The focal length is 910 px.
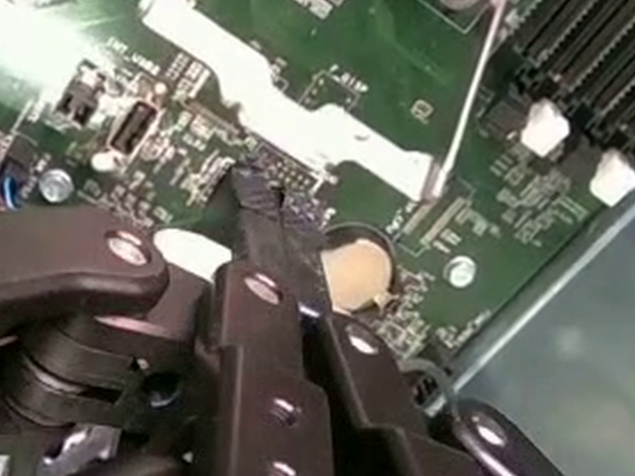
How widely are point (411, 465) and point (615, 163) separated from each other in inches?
5.02

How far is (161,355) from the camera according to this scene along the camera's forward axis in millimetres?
112

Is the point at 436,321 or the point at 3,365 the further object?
the point at 436,321

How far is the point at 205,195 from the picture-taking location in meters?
0.22

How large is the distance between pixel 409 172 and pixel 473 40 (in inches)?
1.29

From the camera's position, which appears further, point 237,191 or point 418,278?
point 418,278

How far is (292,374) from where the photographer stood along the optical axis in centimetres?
10.4

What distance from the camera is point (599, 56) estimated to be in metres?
0.21

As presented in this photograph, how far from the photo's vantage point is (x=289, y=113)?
210 millimetres

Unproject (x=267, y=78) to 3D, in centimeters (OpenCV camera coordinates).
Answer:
(-1.2, -3.5, 20.6)

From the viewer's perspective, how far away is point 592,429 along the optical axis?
19.5 centimetres

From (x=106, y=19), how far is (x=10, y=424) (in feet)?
0.38

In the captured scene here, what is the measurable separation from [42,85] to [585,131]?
0.388 feet

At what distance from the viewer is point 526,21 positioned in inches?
8.06

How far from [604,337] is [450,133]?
0.06m

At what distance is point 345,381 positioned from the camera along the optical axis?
0.12 metres

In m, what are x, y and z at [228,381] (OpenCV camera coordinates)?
(-0.009, 0.015, 0.094)

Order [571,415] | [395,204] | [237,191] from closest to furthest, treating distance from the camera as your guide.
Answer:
[237,191] < [571,415] < [395,204]

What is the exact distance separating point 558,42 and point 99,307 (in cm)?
13.6

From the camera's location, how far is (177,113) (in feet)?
0.68

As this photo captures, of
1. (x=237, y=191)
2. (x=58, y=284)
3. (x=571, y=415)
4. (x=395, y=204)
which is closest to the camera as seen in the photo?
(x=58, y=284)

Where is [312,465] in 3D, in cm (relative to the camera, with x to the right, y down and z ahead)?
(-0.1, 2.2, 8.7)
